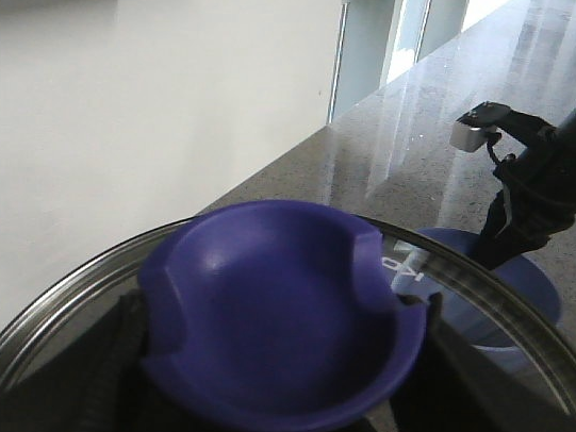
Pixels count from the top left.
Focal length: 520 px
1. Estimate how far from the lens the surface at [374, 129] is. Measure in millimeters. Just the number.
831
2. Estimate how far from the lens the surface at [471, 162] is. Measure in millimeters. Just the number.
767
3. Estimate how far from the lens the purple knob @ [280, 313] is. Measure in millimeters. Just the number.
104
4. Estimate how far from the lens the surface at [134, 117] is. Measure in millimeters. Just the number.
460
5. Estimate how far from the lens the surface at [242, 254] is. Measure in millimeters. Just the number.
111
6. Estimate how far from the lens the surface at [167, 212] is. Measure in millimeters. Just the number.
557
